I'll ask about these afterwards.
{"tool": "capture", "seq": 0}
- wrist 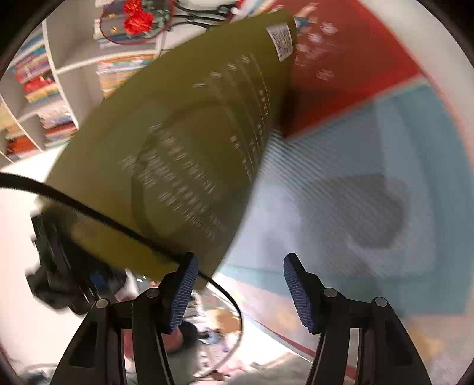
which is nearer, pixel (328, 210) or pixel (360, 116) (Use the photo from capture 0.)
pixel (360, 116)

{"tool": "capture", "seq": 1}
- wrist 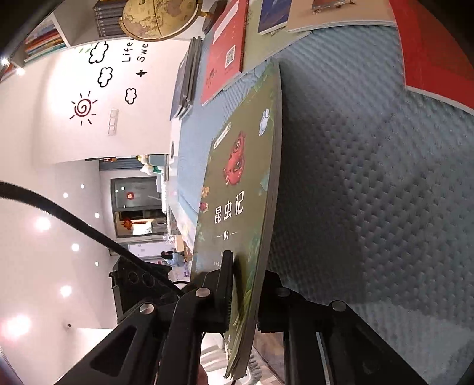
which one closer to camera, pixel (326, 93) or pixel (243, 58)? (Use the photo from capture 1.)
pixel (326, 93)

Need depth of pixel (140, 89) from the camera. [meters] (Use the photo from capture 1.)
1.259

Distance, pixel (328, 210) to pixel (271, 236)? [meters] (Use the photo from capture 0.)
0.101

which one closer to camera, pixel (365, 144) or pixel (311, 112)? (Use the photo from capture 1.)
pixel (365, 144)

